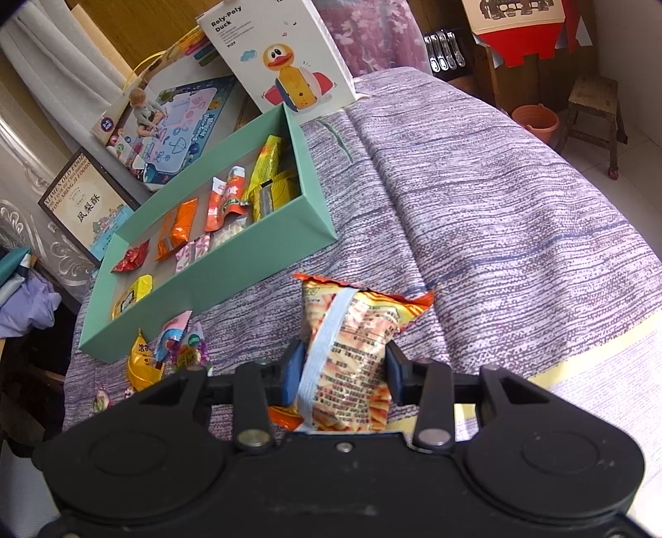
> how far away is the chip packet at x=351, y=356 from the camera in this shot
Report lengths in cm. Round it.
Depth: 12 cm.
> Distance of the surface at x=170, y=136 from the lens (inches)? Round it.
I'd estimate 18 in.
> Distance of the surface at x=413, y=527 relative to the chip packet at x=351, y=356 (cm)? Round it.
It comes to 9 cm.
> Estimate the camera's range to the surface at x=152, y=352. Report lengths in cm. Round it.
30 cm or so.
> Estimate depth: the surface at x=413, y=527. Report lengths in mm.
34 mm or so.
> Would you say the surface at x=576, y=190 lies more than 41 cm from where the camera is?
nope
